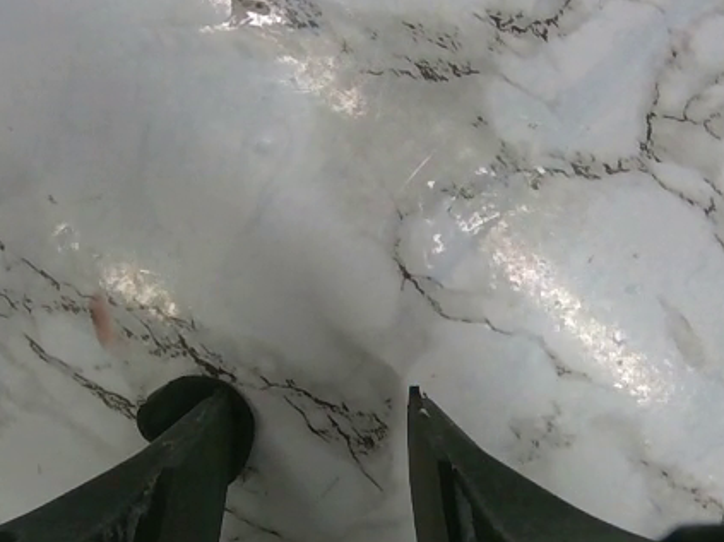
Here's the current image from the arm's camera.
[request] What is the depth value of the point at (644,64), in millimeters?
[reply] about 153 mm
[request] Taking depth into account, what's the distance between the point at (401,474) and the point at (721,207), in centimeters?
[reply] about 9.7 cm
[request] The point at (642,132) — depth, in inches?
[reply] about 6.1 in
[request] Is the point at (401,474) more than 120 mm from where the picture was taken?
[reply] yes
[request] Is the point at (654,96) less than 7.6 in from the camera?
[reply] yes
